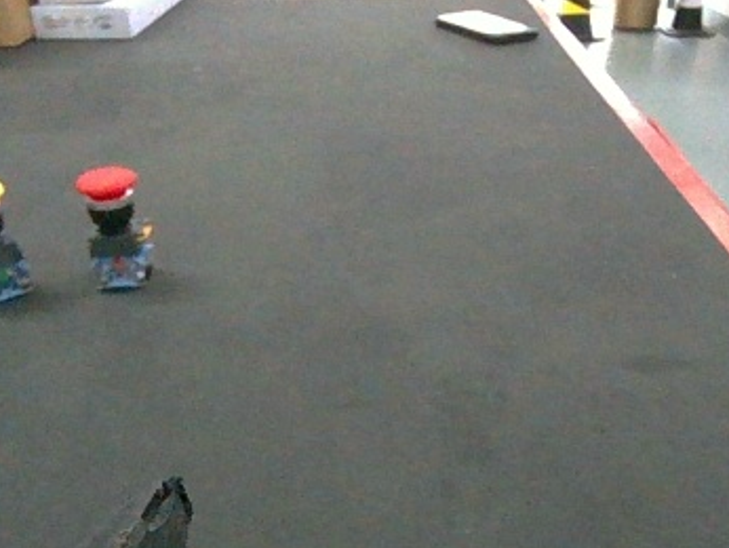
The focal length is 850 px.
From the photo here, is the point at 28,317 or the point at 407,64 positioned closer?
the point at 28,317

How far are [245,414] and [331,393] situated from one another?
0.163 feet

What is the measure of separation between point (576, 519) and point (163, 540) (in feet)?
1.097

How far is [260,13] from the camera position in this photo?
1.403 meters

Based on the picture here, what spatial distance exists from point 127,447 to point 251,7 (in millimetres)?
1136

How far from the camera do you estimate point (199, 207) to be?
0.732m

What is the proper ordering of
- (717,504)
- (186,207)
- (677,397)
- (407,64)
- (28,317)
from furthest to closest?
1. (407,64)
2. (186,207)
3. (28,317)
4. (677,397)
5. (717,504)

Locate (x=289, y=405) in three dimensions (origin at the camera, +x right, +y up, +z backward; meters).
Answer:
(-0.041, -0.074, -0.479)

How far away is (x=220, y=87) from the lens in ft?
3.418

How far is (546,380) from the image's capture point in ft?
1.606

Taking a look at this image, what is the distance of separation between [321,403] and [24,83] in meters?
0.768

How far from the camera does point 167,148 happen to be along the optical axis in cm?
86.8

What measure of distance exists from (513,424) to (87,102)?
0.733 metres

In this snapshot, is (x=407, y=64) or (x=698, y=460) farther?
(x=407, y=64)

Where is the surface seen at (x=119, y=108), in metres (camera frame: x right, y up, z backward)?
(-0.271, 0.183, -0.983)

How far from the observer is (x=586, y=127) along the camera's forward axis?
892mm

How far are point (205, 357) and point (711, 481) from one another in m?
0.300

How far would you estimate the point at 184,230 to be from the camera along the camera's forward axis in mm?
691

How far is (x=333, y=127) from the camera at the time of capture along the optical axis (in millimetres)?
909

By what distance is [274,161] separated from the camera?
0.831m

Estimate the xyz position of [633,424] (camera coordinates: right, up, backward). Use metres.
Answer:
(0.147, -0.083, -0.451)

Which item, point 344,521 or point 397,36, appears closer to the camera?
point 344,521

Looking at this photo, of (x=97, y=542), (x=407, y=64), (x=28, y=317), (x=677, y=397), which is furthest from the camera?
(x=407, y=64)
